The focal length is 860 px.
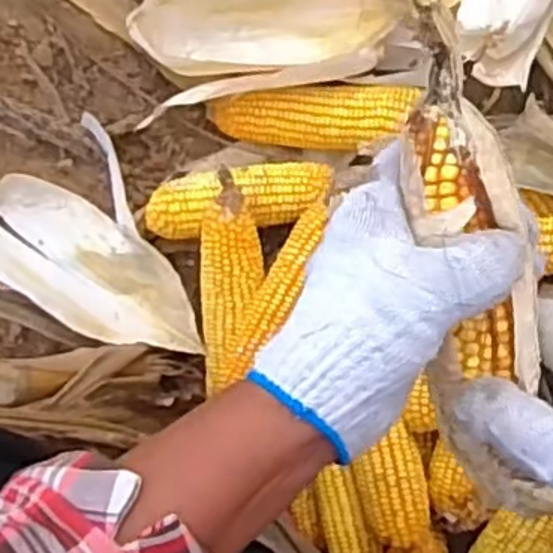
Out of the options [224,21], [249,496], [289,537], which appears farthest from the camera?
[224,21]

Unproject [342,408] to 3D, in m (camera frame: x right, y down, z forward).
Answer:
(0.026, 0.050, 0.331)

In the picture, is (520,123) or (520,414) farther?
(520,123)

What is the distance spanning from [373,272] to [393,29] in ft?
1.253

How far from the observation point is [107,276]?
2.463 feet

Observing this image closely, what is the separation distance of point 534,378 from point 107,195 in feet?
1.661

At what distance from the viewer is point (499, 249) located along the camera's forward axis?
32.2 centimetres

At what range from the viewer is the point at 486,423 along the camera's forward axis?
35.2 cm

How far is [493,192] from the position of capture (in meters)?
0.336

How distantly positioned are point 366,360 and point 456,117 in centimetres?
10.4

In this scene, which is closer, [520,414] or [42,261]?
[520,414]

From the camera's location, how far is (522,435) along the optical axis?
346mm

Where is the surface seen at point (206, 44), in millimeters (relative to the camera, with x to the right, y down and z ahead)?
(-60, -202, 752)

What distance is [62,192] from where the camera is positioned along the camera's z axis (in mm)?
746

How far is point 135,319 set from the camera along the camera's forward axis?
0.739m

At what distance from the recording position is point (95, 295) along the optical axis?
0.748 m

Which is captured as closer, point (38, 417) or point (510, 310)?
point (510, 310)

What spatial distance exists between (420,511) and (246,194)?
278 millimetres

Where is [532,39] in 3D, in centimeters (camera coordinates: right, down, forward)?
(19.2, -17.8, 61.7)

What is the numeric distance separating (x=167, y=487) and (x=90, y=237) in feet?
1.471

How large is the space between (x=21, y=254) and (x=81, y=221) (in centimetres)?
5.4

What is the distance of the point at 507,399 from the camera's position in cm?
35.2

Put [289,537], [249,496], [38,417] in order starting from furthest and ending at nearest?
[289,537] > [38,417] > [249,496]
